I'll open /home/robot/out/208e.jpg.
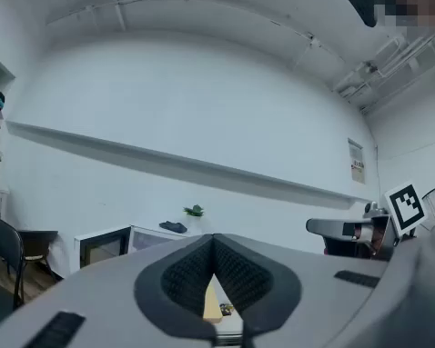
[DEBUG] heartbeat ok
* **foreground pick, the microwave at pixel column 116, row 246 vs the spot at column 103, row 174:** The microwave at pixel column 116, row 246
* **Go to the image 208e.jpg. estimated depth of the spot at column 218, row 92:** 108.5 cm
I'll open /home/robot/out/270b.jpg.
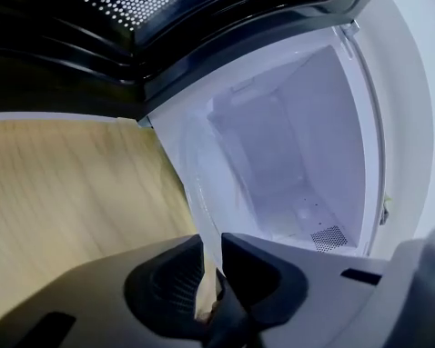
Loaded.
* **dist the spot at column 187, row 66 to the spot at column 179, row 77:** 1.1 cm
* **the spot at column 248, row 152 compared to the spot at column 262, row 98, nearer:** The spot at column 262, row 98
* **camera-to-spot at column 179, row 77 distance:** 9.6 cm
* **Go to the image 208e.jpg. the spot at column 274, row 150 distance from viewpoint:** 109.7 cm
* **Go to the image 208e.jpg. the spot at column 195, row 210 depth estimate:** 90.5 cm
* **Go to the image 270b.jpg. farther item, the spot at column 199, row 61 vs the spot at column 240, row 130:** The spot at column 240, row 130
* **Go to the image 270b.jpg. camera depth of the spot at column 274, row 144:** 36.8 cm
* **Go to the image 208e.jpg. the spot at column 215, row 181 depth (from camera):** 111.2 cm
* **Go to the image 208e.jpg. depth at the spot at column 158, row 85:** 99.8 cm
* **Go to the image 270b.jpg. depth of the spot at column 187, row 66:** 8.9 cm
